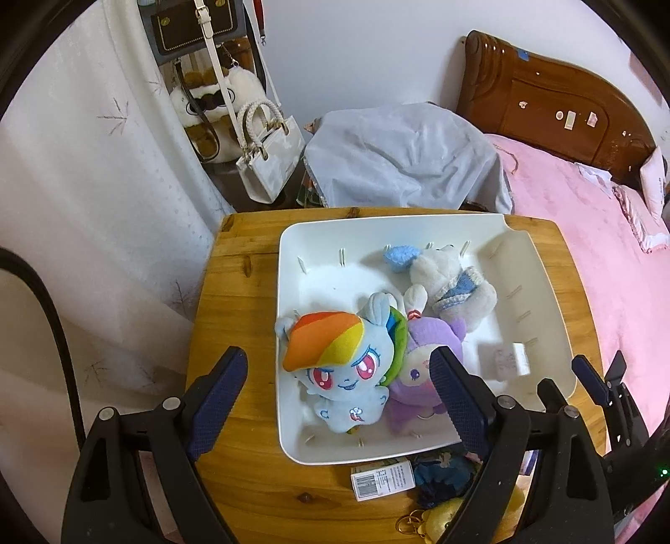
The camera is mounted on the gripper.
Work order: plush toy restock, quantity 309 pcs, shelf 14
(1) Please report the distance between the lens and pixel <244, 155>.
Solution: 50.5cm
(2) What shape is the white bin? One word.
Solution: Rectangular
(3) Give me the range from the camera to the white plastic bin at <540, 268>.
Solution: 22.4cm
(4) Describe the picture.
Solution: Black gripper jaws reach over a wooden table with plush toys in a white bin, beside a bed with pink bedding, a curtain and some hanging bags.
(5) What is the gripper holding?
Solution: Nothing
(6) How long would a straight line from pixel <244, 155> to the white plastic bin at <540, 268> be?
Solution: 58.4cm
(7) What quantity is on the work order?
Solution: The quantity is 309 pcs.
